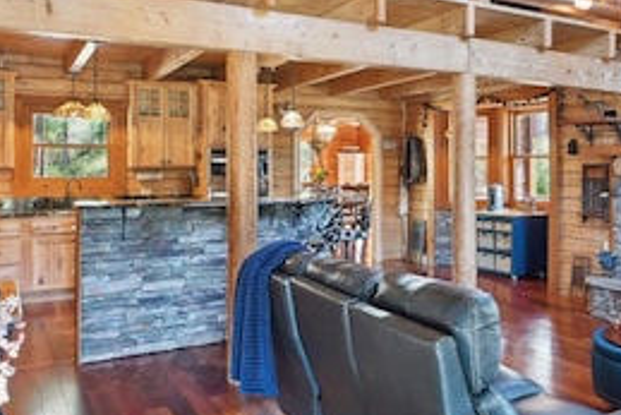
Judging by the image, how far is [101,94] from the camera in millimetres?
7803

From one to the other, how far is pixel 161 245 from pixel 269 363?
7.27 ft

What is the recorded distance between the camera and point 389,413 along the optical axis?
7.09ft

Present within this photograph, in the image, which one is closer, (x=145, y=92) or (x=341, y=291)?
(x=341, y=291)

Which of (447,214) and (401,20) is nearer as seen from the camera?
(401,20)

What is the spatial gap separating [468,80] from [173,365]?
10.5 ft

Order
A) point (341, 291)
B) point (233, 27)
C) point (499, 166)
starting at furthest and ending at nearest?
point (499, 166), point (233, 27), point (341, 291)

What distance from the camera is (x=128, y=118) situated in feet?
25.4

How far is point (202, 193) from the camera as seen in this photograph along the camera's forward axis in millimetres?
7731

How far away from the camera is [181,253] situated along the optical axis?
5.40 meters

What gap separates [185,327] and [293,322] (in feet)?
9.06

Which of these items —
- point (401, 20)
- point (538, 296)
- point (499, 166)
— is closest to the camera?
point (401, 20)

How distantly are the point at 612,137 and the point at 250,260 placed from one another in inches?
173

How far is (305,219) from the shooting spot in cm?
585

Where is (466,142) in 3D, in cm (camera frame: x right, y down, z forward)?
(135, -55, 508)

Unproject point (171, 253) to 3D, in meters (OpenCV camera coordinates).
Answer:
(-1.05, 0.35, 5.36)

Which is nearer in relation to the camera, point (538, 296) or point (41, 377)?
point (41, 377)

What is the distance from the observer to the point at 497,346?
1.85 metres

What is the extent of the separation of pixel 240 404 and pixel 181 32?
92.3 inches

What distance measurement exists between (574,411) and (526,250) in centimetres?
562

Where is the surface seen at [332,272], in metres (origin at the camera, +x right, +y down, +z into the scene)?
(0.12, 0.27, 2.67)

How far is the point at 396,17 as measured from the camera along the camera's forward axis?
5.18 metres

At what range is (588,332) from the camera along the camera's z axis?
5.18 metres
